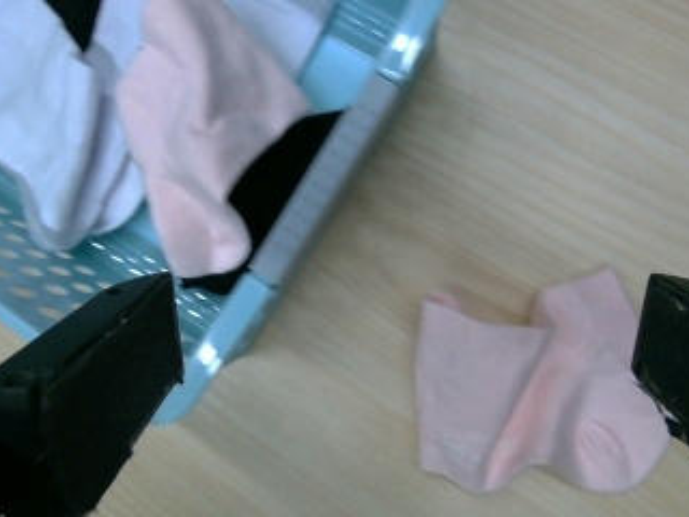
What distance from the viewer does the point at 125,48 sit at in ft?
0.806

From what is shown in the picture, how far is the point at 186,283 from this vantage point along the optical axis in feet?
0.769

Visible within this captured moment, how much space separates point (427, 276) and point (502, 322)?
42mm

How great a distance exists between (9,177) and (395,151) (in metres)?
0.221

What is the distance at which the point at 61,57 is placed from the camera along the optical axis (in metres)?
0.240

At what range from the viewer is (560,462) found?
21.4 centimetres

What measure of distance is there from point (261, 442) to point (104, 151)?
0.167 m

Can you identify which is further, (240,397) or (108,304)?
(240,397)

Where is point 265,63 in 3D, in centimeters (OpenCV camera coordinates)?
(-3.6, -9.0, 21.8)

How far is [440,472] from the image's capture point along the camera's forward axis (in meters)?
0.224

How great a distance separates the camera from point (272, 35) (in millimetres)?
243

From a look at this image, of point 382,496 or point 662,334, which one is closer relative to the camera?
point 662,334

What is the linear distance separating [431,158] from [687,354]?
17.3 cm

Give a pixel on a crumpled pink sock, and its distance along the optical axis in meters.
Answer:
[528,393], 0.218 meters

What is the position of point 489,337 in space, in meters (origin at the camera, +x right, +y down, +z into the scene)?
(0.070, 0.038, 0.222)

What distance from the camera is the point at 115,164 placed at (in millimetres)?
239

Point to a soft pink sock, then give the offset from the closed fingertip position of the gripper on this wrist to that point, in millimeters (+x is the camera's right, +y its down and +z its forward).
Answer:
(194,130), offset (-74, -58, 78)

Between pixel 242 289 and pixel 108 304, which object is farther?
pixel 242 289

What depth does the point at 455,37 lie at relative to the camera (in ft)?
0.766
